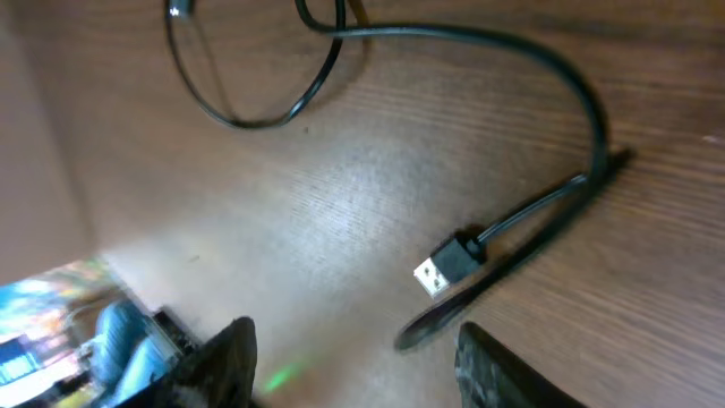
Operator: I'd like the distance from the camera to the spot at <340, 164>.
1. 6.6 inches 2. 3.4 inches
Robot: 1
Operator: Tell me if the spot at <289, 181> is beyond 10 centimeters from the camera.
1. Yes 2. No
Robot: 1
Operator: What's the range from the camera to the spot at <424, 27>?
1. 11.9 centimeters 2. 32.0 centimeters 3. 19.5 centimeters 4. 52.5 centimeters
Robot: 1
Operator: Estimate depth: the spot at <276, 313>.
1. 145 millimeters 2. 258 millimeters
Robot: 2
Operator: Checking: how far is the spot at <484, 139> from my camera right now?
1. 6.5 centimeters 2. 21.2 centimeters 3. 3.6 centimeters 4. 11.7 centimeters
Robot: 4
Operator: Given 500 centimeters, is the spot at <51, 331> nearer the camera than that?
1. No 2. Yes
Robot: 2
